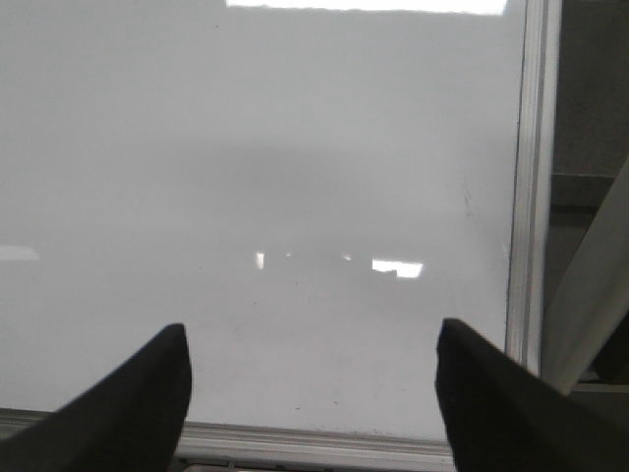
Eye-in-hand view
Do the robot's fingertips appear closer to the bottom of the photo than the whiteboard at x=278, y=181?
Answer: yes
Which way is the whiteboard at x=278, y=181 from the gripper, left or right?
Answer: left
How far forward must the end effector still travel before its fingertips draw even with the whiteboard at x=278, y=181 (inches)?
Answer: 6.9
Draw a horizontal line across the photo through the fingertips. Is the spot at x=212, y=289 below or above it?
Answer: above
